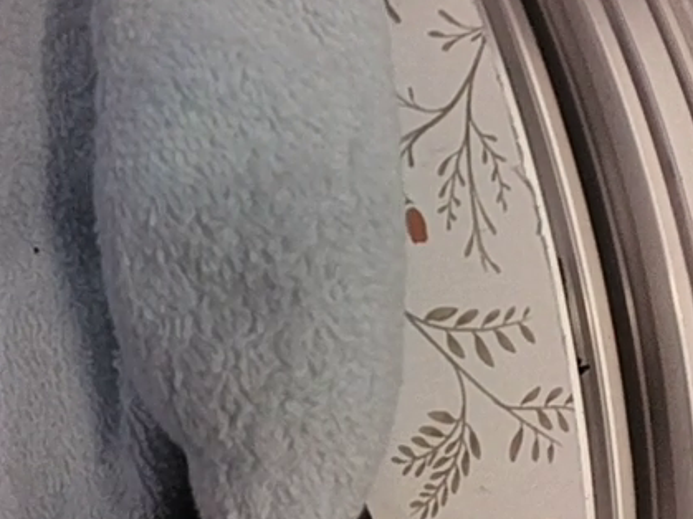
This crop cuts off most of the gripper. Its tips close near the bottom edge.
**In the image from the wrist camera, what shift lines the gripper up on the towel near (x=27, y=166), in m?**
left by 0.050, then up by 0.051

**How far in front of the end effector tip, along its axis, is the towel near (x=27, y=166), in m? Leave out the unit.**
0.034

